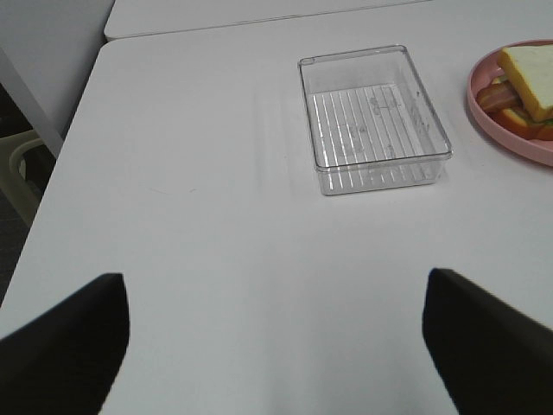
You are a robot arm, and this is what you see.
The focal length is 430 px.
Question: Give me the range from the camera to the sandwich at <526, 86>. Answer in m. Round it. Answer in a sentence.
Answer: That's 0.46 meters.

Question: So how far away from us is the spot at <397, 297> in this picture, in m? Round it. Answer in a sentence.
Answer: The camera is 0.37 meters from the spot at <397, 297>.

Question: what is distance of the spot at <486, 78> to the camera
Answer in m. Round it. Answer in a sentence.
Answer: The camera is 0.53 meters from the spot at <486, 78>.

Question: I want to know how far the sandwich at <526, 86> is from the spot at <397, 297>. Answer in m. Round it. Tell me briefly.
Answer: approx 0.27 meters

